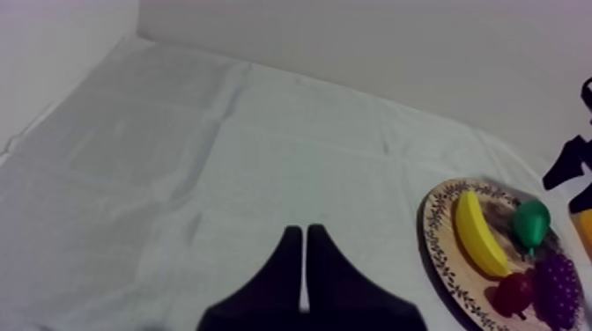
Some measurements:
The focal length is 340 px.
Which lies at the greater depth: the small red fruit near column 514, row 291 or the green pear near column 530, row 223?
the green pear

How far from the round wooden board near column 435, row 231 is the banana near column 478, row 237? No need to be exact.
59 mm

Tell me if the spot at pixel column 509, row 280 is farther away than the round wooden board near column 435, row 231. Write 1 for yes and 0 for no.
0

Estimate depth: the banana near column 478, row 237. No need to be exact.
384 mm

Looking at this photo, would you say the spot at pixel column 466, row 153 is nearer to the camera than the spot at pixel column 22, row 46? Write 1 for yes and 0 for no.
0

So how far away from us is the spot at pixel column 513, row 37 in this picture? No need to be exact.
583 mm

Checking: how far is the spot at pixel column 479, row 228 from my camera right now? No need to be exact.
391 mm

